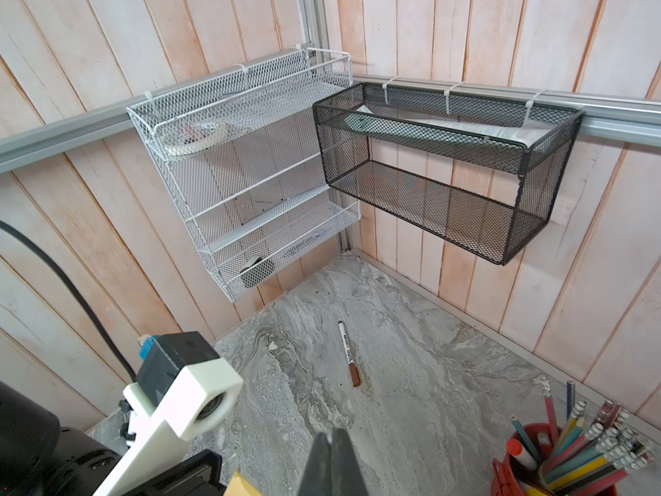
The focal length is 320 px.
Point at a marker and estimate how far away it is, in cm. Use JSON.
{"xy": [353, 368], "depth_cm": 58.7}
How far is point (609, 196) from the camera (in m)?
0.40
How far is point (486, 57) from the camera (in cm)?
41.9
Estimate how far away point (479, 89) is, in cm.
40.9
